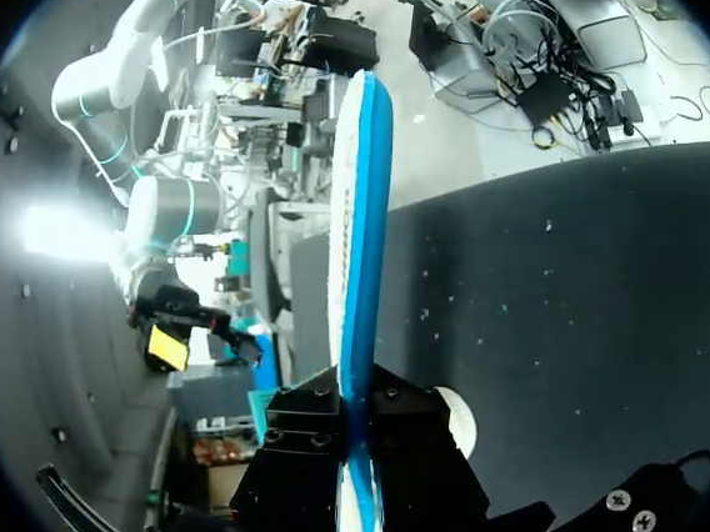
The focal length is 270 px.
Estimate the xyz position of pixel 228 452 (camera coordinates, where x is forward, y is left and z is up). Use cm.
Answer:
(277.0, 183.3, -266.7)

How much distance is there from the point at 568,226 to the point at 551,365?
0.088 m

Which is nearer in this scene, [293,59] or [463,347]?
[463,347]

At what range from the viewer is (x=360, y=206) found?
6.7 cm

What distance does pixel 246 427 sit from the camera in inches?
122.29

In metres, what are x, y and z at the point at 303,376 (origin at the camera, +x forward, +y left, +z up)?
(0.664, 0.141, -0.299)

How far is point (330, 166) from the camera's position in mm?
2185

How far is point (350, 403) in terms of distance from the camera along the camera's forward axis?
8.0 cm

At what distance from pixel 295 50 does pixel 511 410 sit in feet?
7.710

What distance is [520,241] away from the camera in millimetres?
152

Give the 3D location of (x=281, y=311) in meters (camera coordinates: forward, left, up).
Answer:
(1.407, 0.403, -0.250)

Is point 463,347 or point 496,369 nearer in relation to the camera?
point 496,369

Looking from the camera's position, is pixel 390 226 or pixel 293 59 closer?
pixel 390 226

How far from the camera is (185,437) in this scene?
2.754m

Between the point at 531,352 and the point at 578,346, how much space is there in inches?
1.40

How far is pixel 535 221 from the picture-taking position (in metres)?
0.141

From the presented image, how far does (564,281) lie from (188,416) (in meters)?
2.052

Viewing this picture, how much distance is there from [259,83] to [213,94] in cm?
62.5

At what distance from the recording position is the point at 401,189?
1447 millimetres

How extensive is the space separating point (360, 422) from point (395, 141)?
1.619m

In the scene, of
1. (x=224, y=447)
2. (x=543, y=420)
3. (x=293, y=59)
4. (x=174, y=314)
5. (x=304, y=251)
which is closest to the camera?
(x=543, y=420)

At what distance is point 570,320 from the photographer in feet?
0.385

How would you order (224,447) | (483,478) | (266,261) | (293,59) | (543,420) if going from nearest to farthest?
1. (543,420)
2. (483,478)
3. (266,261)
4. (293,59)
5. (224,447)
